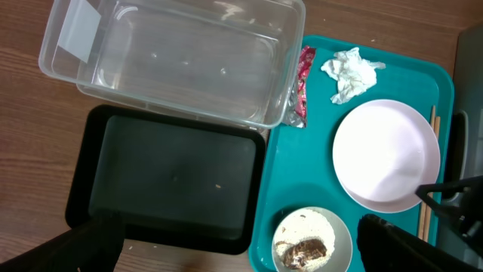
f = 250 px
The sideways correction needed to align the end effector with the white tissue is 18 centimetres to the right.
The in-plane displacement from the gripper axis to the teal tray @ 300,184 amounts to 10 centimetres to the right and 18 centimetres down.
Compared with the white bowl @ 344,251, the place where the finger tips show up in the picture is higher.
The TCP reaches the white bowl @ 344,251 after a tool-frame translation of 16 centimetres to the right, 25 centimetres down and 19 centimetres forward.
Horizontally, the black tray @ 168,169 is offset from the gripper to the left.
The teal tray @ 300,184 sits 33 centimetres from the gripper's fingertips.
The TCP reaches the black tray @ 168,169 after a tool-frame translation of 12 centimetres to the left, 15 centimetres down and 26 centimetres forward.
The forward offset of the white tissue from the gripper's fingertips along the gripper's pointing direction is 34 centimetres.
